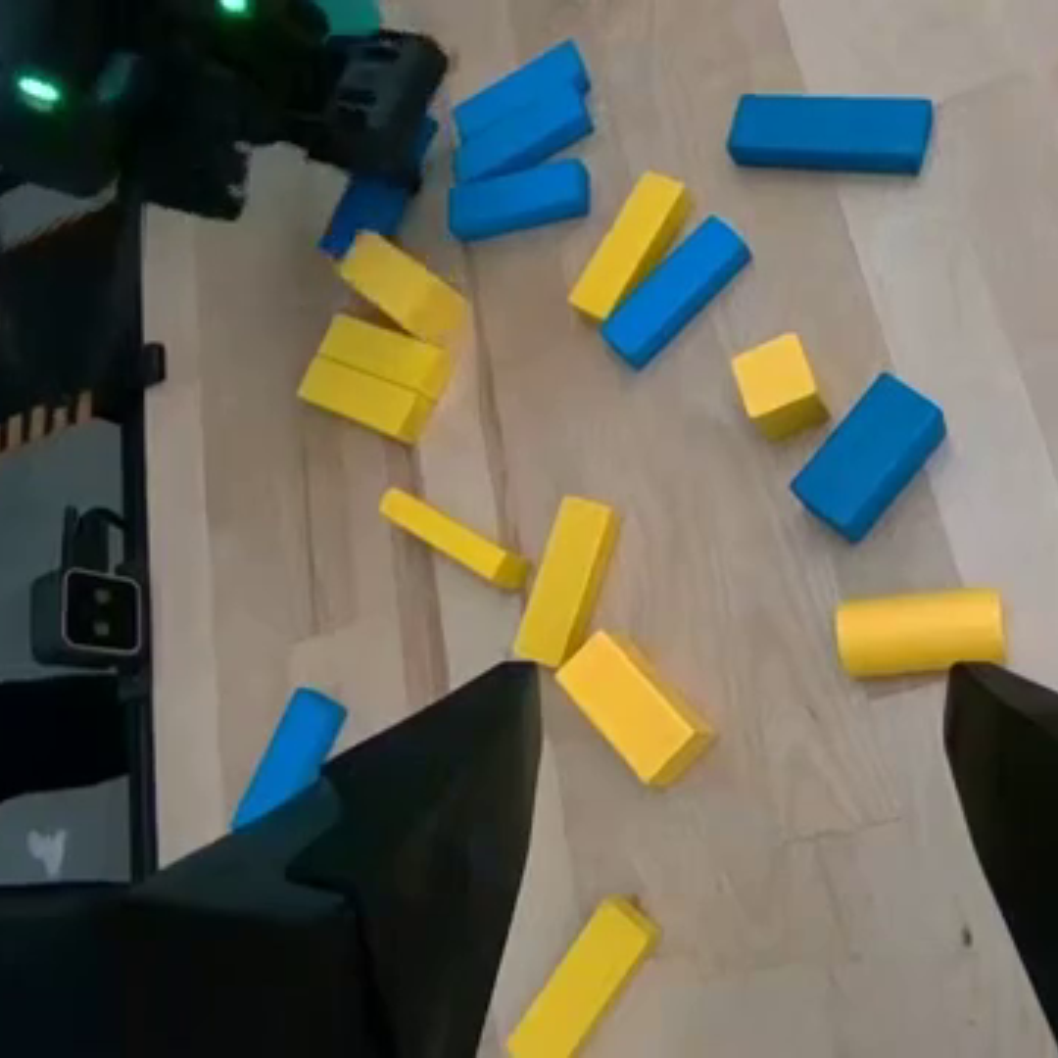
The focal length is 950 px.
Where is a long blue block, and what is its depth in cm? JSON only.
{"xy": [697, 268], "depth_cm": 43.5}
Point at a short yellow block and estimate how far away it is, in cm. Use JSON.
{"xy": [650, 724], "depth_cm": 37.7}
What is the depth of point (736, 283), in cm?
44.1
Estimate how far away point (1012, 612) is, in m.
0.36
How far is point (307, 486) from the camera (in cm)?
50.3
